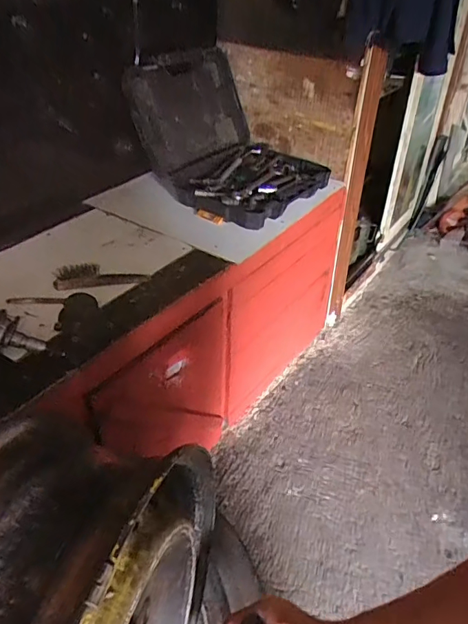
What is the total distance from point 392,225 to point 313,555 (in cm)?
161.7

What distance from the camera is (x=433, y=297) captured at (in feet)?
7.166

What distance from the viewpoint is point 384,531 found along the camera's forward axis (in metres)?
1.343

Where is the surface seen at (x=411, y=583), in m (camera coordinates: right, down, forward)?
(0.467, 0.711, 1.250)

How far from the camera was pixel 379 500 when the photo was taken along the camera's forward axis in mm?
1419

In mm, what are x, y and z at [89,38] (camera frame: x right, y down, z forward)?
(-372, -704, 1228)

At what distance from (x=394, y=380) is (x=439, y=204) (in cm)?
136.4

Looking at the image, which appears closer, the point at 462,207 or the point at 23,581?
the point at 23,581

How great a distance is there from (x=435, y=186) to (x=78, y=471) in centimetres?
262.0

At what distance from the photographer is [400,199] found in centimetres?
230.1

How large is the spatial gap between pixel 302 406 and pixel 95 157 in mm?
1039

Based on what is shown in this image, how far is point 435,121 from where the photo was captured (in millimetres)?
2261

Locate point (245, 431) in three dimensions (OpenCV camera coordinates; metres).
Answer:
(0.038, 0.397, 1.582)

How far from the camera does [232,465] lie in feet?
4.873

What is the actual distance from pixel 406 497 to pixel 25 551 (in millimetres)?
1357

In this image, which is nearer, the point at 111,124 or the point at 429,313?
the point at 111,124

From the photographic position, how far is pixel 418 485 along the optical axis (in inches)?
57.93

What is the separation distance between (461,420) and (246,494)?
79.8 centimetres

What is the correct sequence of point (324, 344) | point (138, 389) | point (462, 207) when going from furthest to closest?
point (462, 207)
point (324, 344)
point (138, 389)

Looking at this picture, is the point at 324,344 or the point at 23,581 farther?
the point at 324,344

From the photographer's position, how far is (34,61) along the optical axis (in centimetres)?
113.9

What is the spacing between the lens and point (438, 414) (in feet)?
5.483

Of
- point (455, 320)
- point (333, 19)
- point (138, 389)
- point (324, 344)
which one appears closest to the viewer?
point (138, 389)
